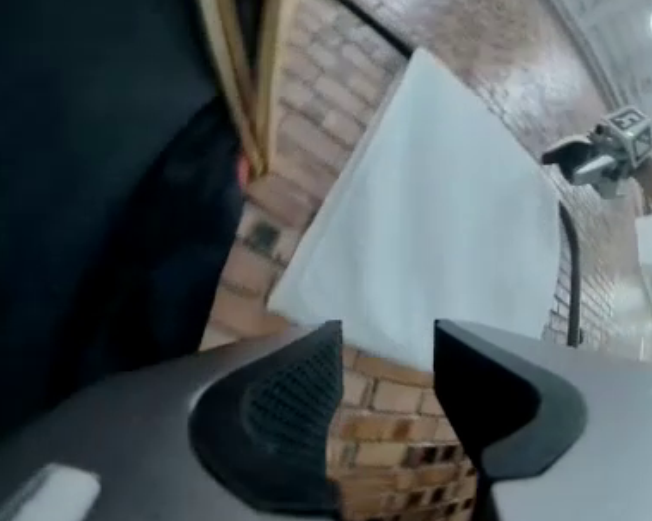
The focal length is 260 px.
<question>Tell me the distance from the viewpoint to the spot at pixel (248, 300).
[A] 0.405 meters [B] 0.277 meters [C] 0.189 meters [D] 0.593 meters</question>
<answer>A</answer>
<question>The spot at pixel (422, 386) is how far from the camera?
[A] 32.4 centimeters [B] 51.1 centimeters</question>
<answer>B</answer>
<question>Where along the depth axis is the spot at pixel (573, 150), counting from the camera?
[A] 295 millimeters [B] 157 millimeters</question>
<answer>A</answer>
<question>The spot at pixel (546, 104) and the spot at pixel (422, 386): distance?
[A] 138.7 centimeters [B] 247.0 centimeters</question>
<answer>A</answer>
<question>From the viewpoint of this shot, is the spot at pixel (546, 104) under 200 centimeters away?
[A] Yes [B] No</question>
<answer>A</answer>
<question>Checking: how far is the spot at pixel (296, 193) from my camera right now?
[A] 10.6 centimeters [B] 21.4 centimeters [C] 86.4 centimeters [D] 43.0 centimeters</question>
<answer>D</answer>
